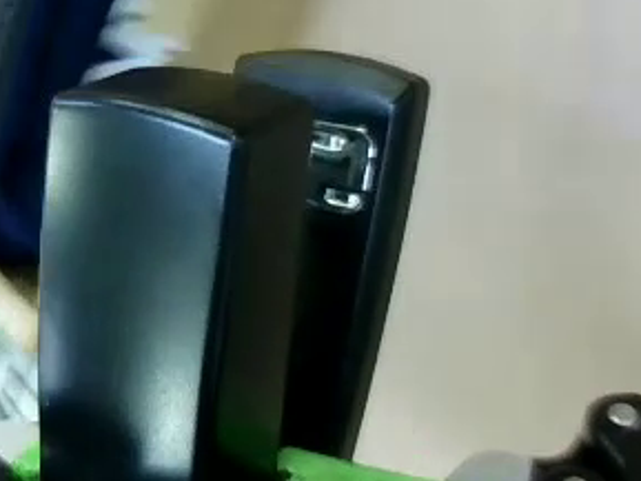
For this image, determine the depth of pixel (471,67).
27.4 cm
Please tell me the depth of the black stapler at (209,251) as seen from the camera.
8.8 cm
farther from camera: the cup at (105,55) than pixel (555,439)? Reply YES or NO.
no cup in view
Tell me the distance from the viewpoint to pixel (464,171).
28.0 cm
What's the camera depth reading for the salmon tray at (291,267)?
not in frame
